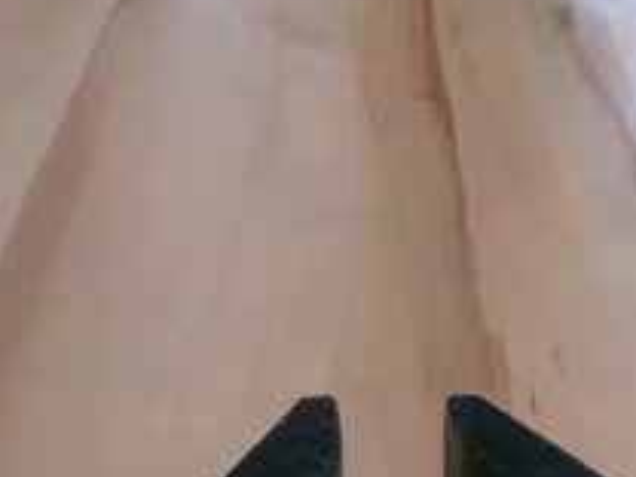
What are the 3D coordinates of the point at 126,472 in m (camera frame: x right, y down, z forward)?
(-0.043, 0.053, 0.224)

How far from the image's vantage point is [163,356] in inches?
10.05

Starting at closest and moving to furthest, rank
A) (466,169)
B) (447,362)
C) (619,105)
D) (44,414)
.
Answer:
1. (44,414)
2. (447,362)
3. (466,169)
4. (619,105)

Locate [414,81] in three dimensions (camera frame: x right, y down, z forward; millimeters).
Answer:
(39, -65, 411)

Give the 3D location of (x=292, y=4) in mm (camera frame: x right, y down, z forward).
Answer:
(-12, -103, 442)

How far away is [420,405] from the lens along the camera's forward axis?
26.2 centimetres

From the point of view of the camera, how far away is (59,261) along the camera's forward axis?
0.903 ft

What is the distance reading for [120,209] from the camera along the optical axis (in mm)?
299

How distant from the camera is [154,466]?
0.227 m

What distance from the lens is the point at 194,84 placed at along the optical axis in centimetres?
36.9

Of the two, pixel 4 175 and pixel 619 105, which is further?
pixel 619 105

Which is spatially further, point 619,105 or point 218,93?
point 619,105

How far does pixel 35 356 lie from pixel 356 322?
90 mm

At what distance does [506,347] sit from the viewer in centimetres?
28.9

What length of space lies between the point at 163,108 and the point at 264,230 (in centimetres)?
7.2

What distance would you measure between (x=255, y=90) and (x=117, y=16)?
0.069 meters

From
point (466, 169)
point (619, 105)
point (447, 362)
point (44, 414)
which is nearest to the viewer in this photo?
point (44, 414)

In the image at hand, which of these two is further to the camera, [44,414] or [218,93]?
[218,93]

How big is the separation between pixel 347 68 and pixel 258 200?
4.23 inches

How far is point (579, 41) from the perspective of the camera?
0.484m

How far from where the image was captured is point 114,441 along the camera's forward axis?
0.230 meters

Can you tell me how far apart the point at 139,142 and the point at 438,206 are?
0.338ft

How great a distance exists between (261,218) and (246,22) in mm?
136
